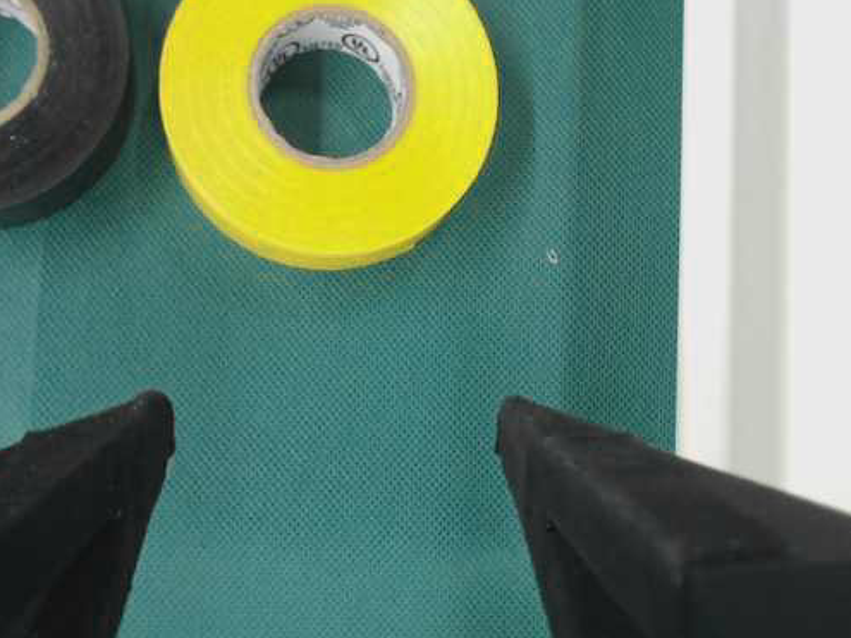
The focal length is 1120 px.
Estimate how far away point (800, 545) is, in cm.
9.2
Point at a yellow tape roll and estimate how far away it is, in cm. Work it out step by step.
Pixel: (392, 11)
Edges: (164, 112), (495, 112)
Size in pixels = 495 − 164 = 331 px
Real size ≈ 7.2 cm
Distance = focal length × real size ÷ size in pixels = 1120 × 7.2 ÷ 331 = 24.4 cm
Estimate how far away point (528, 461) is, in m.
0.139
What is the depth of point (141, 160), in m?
0.254
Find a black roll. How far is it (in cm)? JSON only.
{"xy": [7, 169], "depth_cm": 23.4}
